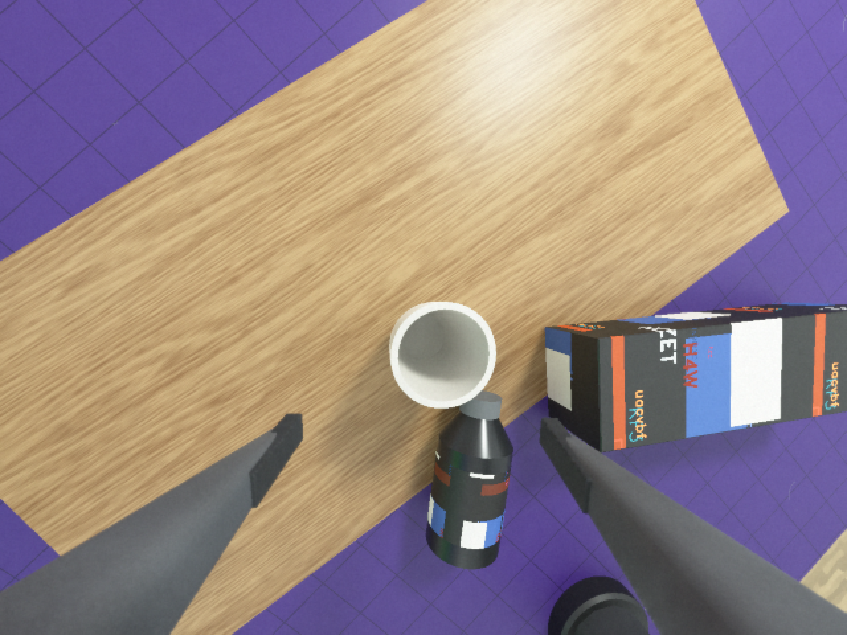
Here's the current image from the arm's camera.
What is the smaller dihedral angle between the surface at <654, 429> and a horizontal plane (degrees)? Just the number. 0
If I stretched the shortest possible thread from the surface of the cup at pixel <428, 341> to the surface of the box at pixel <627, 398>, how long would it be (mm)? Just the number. 77
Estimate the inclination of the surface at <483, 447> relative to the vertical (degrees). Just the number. 55
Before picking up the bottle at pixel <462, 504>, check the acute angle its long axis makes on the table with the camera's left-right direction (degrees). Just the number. 83
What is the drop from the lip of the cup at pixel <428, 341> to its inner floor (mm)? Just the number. 78
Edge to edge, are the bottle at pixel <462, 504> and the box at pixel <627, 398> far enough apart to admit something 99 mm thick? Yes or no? No
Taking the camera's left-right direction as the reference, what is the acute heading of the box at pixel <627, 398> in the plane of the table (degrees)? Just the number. 4
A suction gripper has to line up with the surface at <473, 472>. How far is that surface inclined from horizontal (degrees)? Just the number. 18
